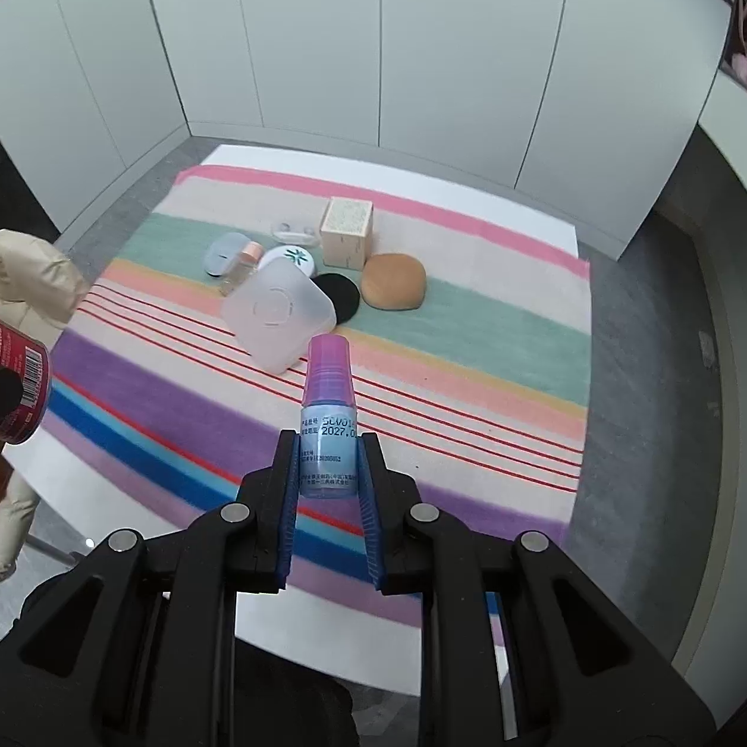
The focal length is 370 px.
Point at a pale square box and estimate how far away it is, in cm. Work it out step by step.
Pixel: (347, 233)
Edges: (319, 230), (371, 236)
Apparent size = sqrt((371 - 319)^2 + (236 - 230)^2) = 52 px
Physical size: about 4.7 cm
Distance from the camera = focal length * physical size / apparent size = 370 * 4.7 / 52 = 33.4 cm
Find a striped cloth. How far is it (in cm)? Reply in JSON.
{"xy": [470, 385], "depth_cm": 29.4}
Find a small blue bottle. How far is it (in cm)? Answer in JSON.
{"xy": [328, 432], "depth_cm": 11.0}
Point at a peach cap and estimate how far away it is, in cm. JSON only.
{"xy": [253, 250], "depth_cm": 35.4}
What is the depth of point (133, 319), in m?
0.350
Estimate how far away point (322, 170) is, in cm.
44.4
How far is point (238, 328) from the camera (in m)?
0.305
